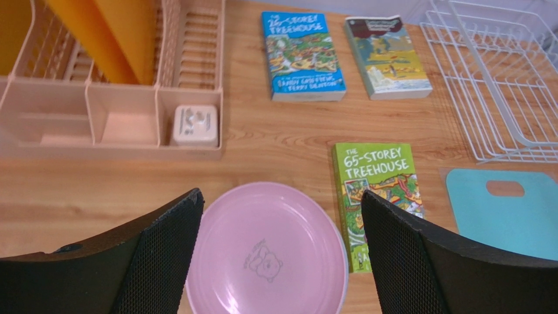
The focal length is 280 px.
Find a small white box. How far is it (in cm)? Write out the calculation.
Position in the image: (194, 124)
Edges: (173, 124), (218, 126)
Apparent size = sqrt((218 - 173)**2 + (126 - 124)**2) = 45 px
Real size ~ 5.9 cm
Distance = focal length * real size / apparent size = 280 * 5.9 / 45 = 36.7 cm
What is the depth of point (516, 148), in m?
0.56
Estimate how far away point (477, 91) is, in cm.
60.3
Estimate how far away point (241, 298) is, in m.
0.34
